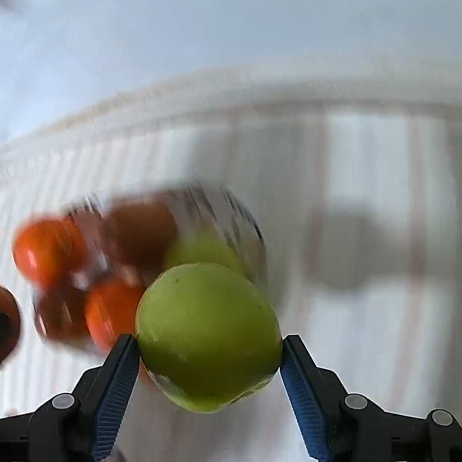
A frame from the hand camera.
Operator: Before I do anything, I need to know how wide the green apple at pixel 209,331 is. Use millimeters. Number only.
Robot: 49
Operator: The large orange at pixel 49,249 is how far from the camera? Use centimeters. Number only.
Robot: 24.9
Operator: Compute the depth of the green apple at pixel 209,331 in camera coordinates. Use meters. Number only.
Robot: 0.096
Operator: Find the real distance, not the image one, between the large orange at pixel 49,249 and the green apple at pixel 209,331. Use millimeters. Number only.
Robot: 209
